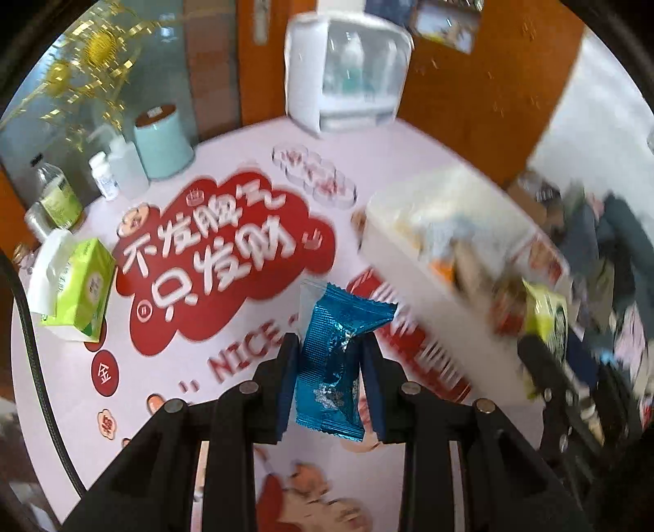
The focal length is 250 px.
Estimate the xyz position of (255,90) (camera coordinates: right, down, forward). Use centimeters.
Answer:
(-17.0, -45.4, 47.0)

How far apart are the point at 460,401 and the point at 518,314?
0.129m

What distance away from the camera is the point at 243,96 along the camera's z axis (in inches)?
18.51

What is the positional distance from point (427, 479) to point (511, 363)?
0.701 ft

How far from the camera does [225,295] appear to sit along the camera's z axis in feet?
0.962

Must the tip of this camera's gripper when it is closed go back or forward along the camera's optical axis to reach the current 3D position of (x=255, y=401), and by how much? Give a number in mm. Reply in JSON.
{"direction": "back", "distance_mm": 59}

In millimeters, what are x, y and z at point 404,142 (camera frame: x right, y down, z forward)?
(200, -340, 548)

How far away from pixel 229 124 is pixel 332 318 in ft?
2.061

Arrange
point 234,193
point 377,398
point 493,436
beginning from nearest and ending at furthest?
point 493,436, point 377,398, point 234,193

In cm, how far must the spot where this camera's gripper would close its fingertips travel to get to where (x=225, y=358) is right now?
17.4

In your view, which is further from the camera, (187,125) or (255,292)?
(187,125)

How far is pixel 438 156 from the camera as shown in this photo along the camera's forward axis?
54.0 centimetres

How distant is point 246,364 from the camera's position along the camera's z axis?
25.3 centimetres

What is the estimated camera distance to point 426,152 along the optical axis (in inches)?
21.30

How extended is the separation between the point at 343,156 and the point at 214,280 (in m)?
0.354

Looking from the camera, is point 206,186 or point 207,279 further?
point 206,186

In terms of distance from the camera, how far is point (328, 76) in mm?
382

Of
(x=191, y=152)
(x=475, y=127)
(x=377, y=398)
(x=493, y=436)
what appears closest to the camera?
(x=493, y=436)

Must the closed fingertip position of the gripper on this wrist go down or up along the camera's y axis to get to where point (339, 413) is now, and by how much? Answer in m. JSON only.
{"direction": "down", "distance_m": 0.034}

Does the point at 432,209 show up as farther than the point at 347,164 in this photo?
No

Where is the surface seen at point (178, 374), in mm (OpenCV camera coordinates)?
(-167, 110, 235)

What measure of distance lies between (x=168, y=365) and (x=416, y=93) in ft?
7.368

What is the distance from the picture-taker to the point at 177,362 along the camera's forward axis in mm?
241

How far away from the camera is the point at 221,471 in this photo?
41 mm

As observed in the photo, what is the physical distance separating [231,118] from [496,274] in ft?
2.142

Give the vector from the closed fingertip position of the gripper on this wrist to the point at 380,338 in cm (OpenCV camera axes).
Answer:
(6.5, 3.7, 15.4)

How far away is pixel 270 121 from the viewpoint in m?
0.544
